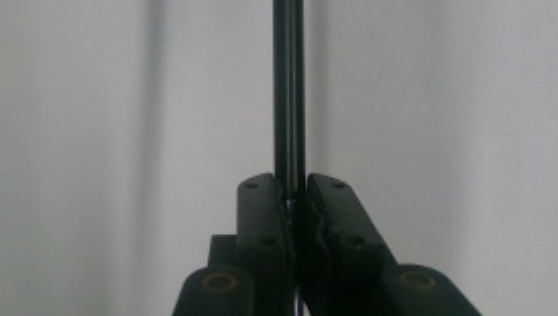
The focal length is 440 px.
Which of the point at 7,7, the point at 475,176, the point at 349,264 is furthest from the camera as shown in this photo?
the point at 475,176

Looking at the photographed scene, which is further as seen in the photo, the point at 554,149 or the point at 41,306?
the point at 554,149

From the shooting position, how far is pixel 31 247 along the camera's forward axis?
0.613 ft

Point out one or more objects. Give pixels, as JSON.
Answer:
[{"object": "rod", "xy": [286, 60]}]

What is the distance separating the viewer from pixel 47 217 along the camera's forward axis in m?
0.187

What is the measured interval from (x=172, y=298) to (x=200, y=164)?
6.3cm

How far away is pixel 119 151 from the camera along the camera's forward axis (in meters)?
0.190

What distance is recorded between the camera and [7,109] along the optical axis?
0.596 feet

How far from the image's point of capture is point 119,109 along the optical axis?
0.620 ft

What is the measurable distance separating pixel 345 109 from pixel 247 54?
50 millimetres

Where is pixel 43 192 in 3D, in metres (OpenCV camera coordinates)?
(-0.103, 0.015, 0.186)

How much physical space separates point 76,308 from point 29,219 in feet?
0.149

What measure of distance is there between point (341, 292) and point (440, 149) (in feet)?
0.510

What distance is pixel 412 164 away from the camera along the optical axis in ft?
0.694

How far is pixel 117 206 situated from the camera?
19.2 centimetres

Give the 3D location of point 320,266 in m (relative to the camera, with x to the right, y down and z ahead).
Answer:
(0.007, 0.020, 0.080)

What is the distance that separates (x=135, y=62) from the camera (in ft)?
0.620

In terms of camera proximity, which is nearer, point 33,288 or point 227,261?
point 227,261
